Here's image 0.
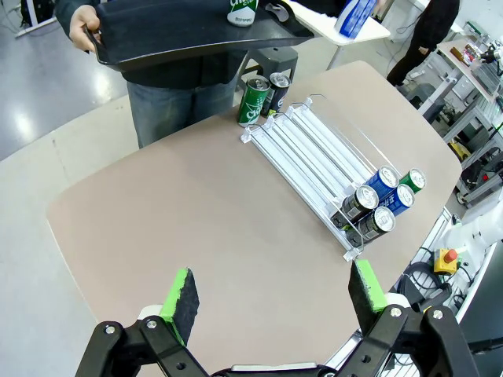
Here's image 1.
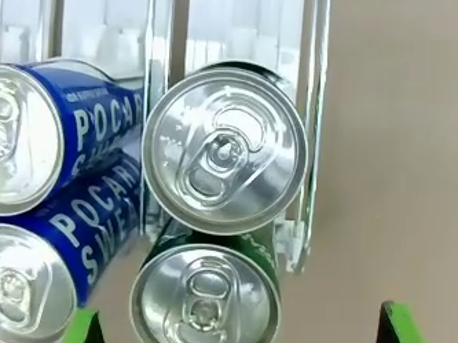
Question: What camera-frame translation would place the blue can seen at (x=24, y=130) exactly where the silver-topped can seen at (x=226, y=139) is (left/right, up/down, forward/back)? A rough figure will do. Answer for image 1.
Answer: Right: 3 in, down: 0 in, back: 0 in

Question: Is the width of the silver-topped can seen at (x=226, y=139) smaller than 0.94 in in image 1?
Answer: No

